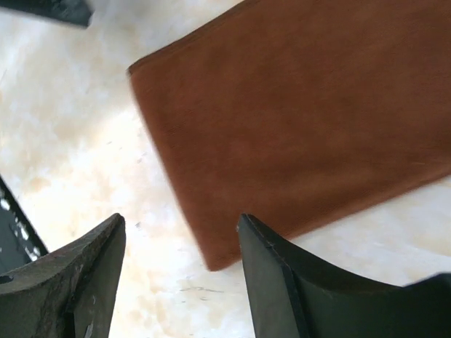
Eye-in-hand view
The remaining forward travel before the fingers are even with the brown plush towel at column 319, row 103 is 8.5 cm.
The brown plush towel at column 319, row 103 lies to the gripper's right.
